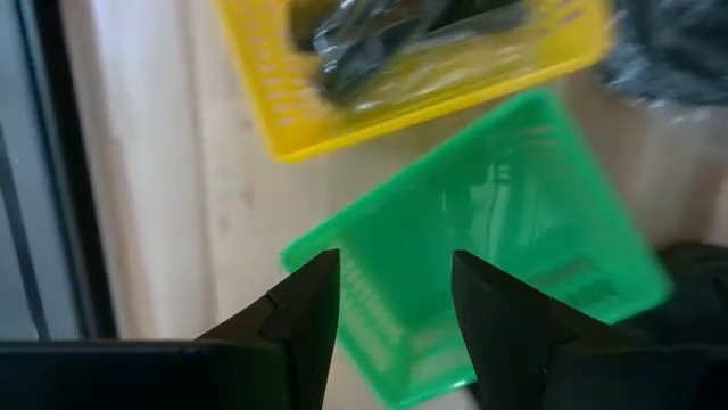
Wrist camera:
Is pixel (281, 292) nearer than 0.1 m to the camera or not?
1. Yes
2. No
1. Yes
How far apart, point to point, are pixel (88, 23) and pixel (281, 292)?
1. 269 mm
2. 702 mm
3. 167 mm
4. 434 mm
1. 269 mm
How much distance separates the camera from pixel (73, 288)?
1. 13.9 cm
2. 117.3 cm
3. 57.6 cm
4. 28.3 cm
4. 28.3 cm
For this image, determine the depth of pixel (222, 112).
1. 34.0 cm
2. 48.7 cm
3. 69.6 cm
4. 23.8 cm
4. 23.8 cm
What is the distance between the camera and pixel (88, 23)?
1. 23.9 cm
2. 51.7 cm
1. 23.9 cm
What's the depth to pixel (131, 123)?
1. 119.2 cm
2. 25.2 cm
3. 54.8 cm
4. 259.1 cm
2. 25.2 cm
